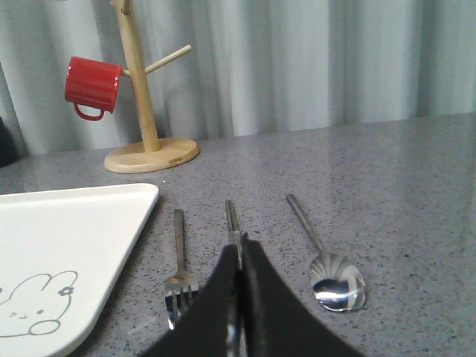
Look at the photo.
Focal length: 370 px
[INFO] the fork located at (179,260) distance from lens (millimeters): 309
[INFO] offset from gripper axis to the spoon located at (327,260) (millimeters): 68 right, 97 down
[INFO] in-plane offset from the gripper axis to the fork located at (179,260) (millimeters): 52 left, 109 down
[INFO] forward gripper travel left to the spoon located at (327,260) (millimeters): 148
